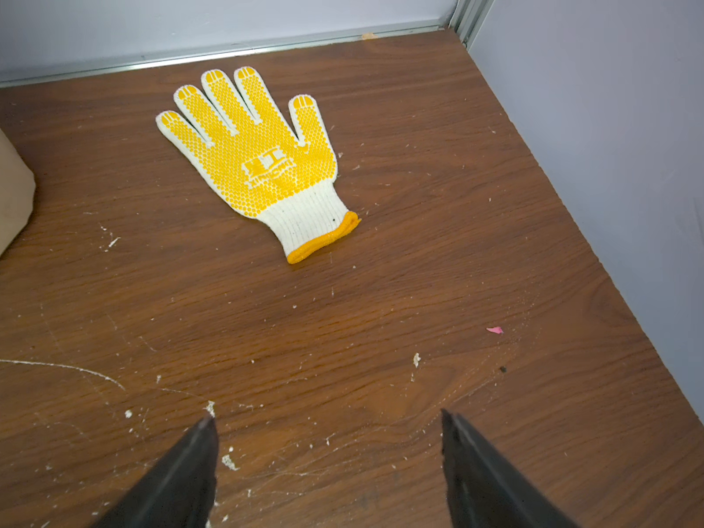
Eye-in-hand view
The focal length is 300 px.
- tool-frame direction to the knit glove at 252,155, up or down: up
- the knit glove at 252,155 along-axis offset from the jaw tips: 9.7in
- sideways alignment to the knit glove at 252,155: left by 2.8in
